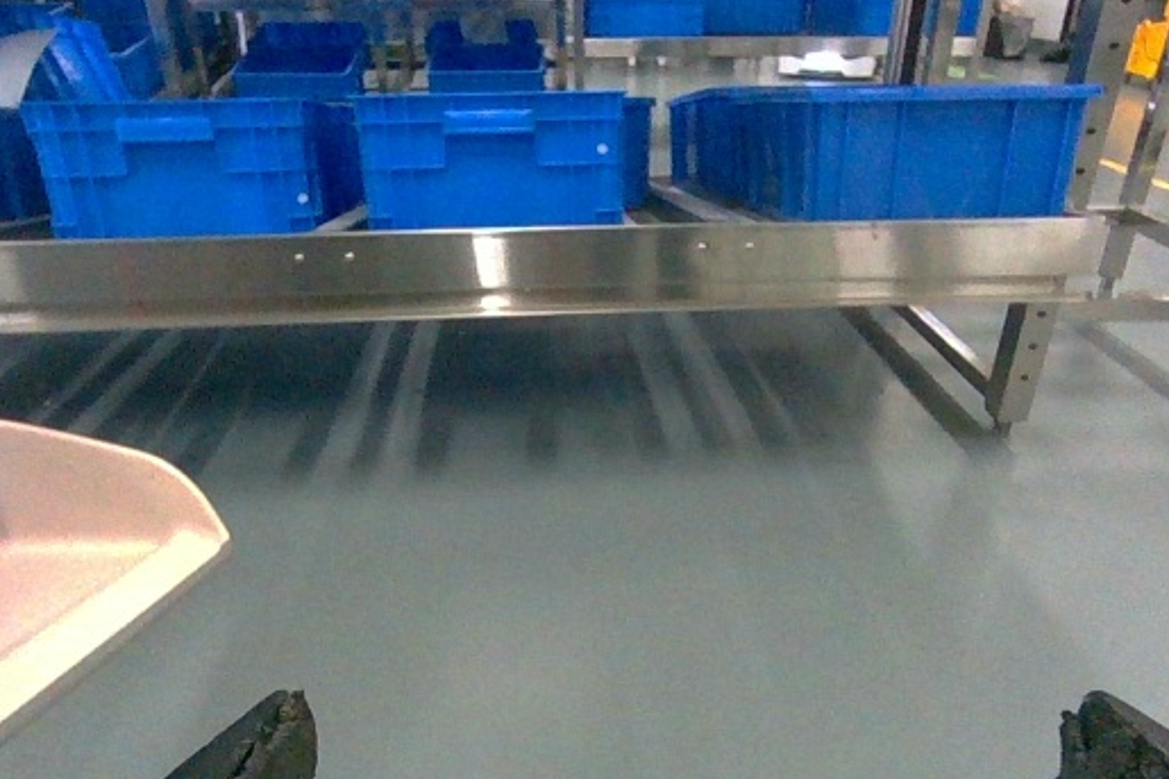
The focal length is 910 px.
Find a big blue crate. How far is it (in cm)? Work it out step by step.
Position in the image: (452, 160)
Opposite edges: (365, 162), (621, 157)
Apparent span = sqrt((621 - 365)**2 + (162 - 157)**2) = 256 px
Physical span ~ 30.0 cm
Depth = focal length * physical span / apparent span = 910 * 30.0 / 256 = 106.6 cm
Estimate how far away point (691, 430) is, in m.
1.406
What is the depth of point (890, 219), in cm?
109.6
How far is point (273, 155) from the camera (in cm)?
108.5
